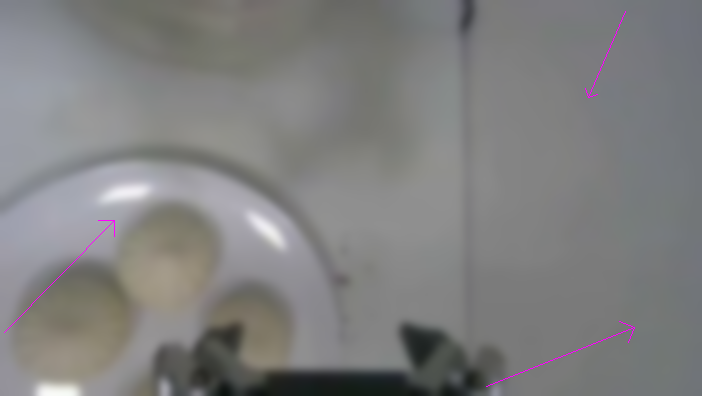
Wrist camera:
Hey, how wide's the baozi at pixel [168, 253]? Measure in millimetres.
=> 78 mm
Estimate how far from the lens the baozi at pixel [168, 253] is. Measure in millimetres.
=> 346 mm
